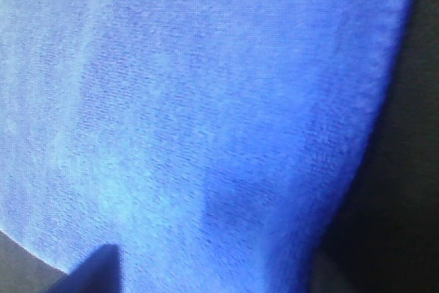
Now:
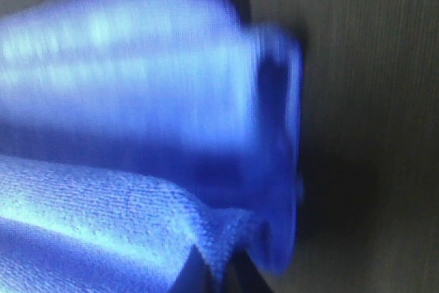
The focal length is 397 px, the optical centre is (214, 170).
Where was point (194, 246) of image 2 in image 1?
moved
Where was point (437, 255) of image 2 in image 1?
out of view
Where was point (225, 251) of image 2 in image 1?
moved
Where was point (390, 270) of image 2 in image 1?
out of view
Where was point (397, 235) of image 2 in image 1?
out of view
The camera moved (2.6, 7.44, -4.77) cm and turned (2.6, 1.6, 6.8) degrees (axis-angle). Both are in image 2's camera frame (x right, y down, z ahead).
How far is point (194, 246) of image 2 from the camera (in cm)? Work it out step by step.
Same point in image 1: it moved, so can't triangulate
Depth by eye ≈ 11.4 cm
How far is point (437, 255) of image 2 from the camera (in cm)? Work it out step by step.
Same point in image 1: out of view, so can't triangulate
Depth by eye ≈ 13.5 cm
